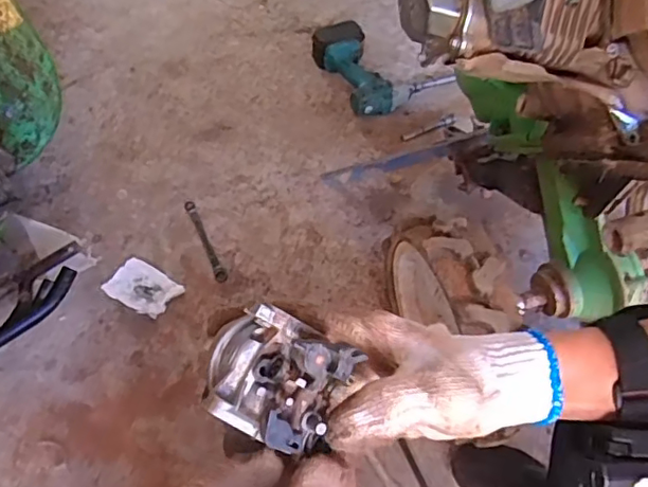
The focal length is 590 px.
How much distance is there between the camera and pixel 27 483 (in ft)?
2.817

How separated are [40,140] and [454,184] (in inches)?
30.57

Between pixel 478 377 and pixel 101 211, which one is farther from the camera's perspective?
pixel 101 211

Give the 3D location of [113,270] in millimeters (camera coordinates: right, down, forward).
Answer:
(-393, 50, 1101)

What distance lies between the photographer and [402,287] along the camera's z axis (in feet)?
2.974

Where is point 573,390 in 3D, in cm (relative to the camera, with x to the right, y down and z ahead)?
(14.3, 8.4, 33.8)

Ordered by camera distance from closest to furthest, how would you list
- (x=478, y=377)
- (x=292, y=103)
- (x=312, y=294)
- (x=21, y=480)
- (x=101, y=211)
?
(x=478, y=377) → (x=21, y=480) → (x=312, y=294) → (x=101, y=211) → (x=292, y=103)

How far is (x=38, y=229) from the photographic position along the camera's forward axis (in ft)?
3.649

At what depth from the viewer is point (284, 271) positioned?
1075mm

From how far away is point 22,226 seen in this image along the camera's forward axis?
3.630 feet

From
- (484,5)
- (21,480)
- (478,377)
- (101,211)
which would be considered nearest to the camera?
(478,377)

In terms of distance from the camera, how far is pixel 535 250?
42.20 inches

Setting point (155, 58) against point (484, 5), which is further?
point (155, 58)

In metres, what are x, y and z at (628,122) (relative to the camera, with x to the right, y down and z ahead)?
(0.277, -0.110, 0.536)

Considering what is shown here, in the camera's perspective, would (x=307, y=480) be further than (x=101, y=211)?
No

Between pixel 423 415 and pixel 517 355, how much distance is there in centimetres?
8.0

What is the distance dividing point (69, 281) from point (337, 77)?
2.739ft

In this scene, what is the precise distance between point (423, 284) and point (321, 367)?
2.070ft

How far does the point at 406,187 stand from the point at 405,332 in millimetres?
903

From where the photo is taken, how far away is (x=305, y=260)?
108.1 cm

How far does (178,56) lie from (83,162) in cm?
42.2

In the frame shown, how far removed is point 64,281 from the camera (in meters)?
0.849
